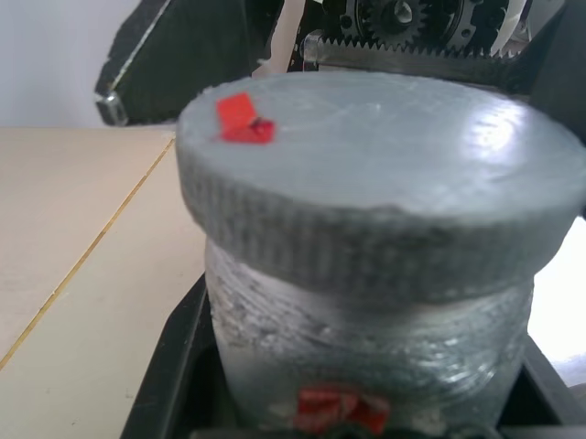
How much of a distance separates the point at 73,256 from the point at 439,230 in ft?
1.222

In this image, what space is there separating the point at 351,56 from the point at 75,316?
28.8cm

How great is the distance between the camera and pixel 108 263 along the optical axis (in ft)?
1.096

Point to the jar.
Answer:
(366,347)

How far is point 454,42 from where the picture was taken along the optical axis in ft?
0.317

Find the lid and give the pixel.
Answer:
(374,174)

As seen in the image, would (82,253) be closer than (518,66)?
No

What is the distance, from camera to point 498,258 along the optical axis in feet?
0.169

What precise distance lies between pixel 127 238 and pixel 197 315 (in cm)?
33.5

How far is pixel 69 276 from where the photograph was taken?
1.048ft

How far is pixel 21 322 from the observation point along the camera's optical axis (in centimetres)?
27.6

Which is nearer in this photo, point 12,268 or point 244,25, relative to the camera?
point 244,25

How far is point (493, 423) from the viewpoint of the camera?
6.3 centimetres

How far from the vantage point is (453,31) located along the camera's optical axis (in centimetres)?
9.7

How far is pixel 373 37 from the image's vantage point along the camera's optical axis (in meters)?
0.101

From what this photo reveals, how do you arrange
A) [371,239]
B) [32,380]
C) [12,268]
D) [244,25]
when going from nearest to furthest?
[371,239], [244,25], [32,380], [12,268]

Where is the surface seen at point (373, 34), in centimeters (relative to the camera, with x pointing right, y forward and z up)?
(2.2, 10.1, 5.2)

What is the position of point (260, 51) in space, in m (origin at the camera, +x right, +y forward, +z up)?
(-0.008, 0.092, 0.043)

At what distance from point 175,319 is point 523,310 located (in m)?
0.062
